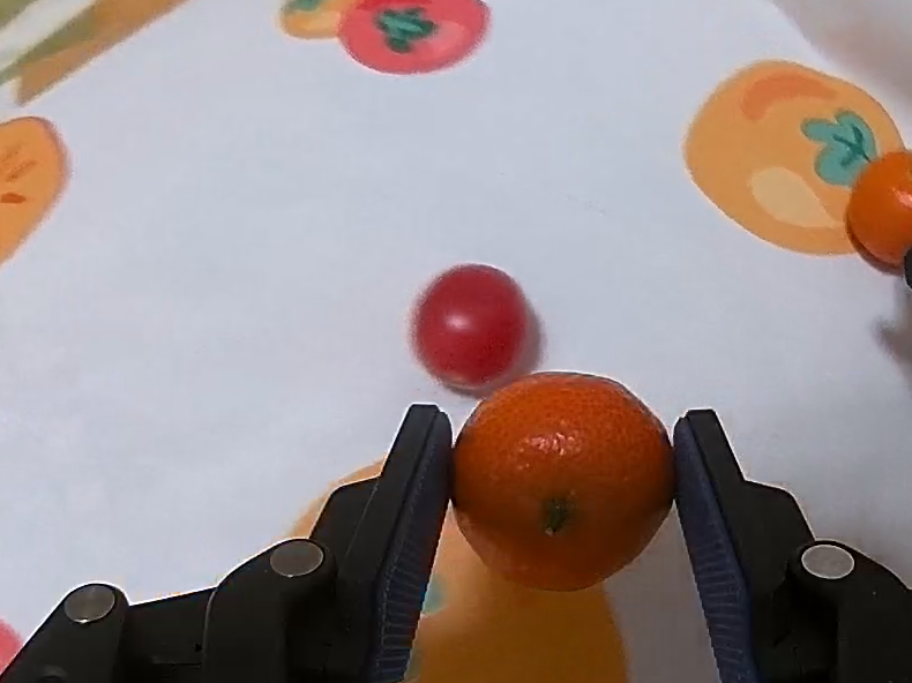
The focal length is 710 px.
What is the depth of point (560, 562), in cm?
10.4
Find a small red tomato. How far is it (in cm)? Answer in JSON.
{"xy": [471, 322], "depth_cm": 17.4}
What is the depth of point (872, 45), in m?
0.247
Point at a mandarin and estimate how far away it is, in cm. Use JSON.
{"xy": [563, 481], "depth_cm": 10.3}
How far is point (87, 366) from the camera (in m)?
0.185
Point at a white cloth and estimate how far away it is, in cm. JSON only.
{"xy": [200, 256], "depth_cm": 20.9}
